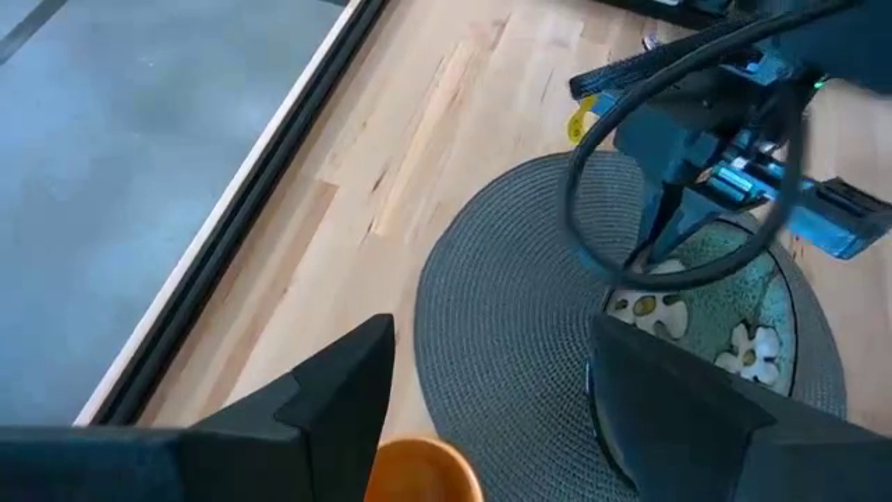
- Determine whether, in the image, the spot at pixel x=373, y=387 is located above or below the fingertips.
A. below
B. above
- A.
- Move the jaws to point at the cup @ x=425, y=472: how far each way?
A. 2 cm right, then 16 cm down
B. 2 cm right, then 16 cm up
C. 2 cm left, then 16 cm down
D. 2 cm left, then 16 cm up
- C.
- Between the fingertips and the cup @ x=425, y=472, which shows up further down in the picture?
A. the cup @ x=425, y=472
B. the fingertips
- A.
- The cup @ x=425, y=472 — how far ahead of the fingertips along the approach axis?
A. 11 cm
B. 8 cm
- A.
